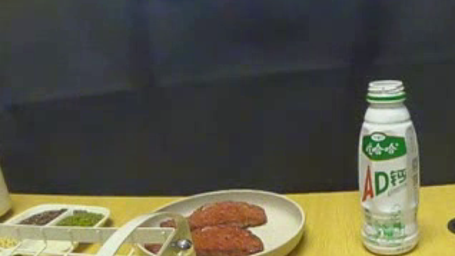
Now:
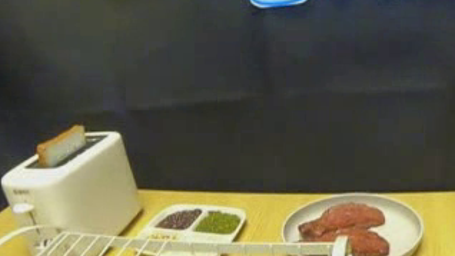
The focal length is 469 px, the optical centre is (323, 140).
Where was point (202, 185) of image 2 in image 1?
[80, 188]
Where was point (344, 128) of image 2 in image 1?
[227, 119]
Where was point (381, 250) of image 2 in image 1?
[250, 250]
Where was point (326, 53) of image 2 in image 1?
[210, 35]
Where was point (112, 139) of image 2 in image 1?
out of view
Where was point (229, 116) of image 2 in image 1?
[107, 110]
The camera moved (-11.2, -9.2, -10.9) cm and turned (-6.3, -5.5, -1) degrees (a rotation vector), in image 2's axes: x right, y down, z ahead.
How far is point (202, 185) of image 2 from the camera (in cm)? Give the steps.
Match in image 1: (80, 188)
Lens distortion: too large to triangulate
Depth by eye ~ 88.6 cm
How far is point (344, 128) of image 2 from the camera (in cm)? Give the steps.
Match in image 1: (227, 119)
Lens distortion: small
With the camera's turn undone = (227, 119) rotated by (6.3, 5.5, 1) degrees = (273, 66)
Disparity in x = 273 - 344 = -71 px
Pixels from centre = 273 - 323 = -50 px
Depth = (focal length * move right - pixels from centre * move ahead) / disparity = (469 * (-11.2) - (-50) * (-10.9)) / (-71) = (-5252.8 - 545) / (-71) = -5797.8 / (-71) = 81.7 cm
